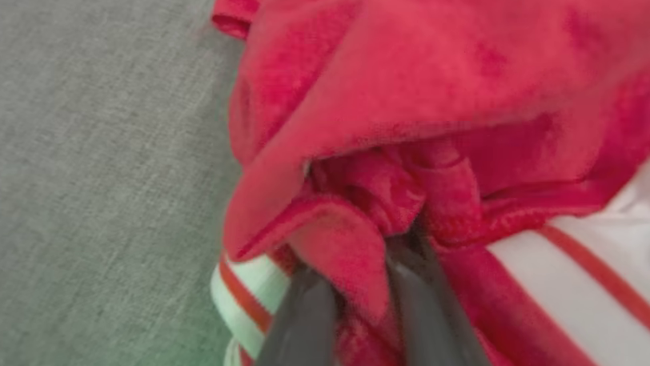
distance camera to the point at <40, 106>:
0.150m
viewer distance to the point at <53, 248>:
0.134m
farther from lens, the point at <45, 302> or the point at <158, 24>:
the point at <158, 24>
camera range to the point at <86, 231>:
0.134m
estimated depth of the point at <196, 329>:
0.123m
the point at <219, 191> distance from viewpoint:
0.133m
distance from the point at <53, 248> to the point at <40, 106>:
0.054m
